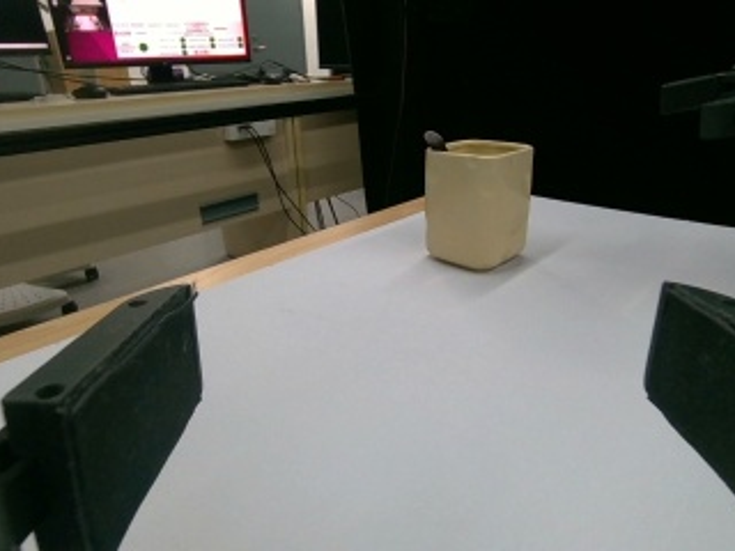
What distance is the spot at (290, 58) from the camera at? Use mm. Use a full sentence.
The estimated depth of the spot at (290, 58) from the camera is 3315 mm.
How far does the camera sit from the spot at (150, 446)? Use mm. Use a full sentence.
The camera sees the spot at (150, 446) at a depth of 75 mm.
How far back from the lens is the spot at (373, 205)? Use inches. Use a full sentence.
The spot at (373, 205) has a depth from the camera of 65.3 in.
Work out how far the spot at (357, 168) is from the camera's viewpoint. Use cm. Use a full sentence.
The spot at (357, 168) has a depth from the camera of 190.3 cm.
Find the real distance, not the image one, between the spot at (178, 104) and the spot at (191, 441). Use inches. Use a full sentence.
The actual distance between the spot at (178, 104) and the spot at (191, 441) is close to 51.6 in.
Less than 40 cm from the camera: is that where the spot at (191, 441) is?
yes
